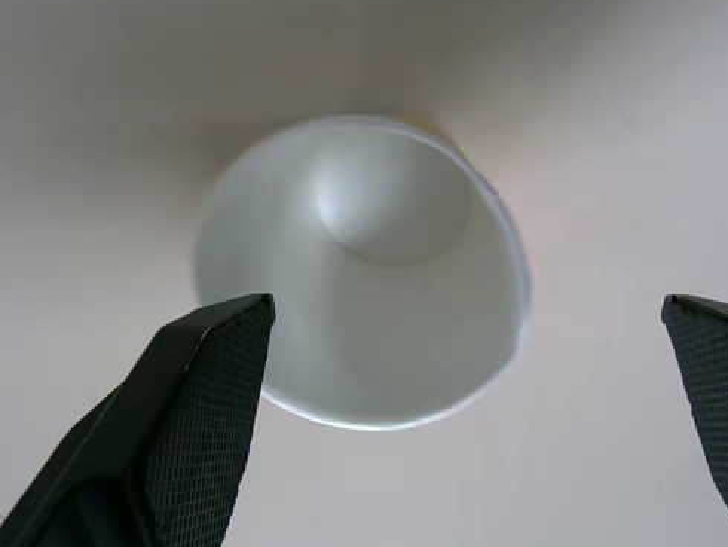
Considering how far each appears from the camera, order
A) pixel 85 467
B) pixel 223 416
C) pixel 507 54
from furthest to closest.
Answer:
pixel 507 54, pixel 223 416, pixel 85 467

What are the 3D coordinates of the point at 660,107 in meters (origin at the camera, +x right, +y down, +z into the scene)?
(0.109, -0.061, 0.206)

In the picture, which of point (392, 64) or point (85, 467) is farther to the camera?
point (392, 64)

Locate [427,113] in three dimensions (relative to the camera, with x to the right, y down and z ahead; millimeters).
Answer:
(23, -58, 212)

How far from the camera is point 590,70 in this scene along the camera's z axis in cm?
20.3

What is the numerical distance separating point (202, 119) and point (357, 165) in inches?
2.40

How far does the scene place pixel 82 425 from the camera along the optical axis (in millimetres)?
67

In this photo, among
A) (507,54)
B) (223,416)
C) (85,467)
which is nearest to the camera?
(85,467)

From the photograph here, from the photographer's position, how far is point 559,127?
0.21 meters

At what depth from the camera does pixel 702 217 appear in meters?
0.22

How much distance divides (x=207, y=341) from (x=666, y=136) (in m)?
0.20

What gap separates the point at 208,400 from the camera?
7.6 centimetres

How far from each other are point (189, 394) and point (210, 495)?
0.02 meters

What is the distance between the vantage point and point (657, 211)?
221 mm

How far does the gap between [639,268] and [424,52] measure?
121 millimetres

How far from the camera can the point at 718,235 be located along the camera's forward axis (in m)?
0.22

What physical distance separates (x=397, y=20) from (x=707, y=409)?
0.16m

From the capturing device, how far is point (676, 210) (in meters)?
0.22

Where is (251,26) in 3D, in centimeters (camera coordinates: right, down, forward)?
(-3.9, -8.7, 20.7)

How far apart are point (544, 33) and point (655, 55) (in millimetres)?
41

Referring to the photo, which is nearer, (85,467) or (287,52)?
(85,467)

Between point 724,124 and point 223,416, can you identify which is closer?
point 223,416

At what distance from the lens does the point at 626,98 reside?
0.677 feet
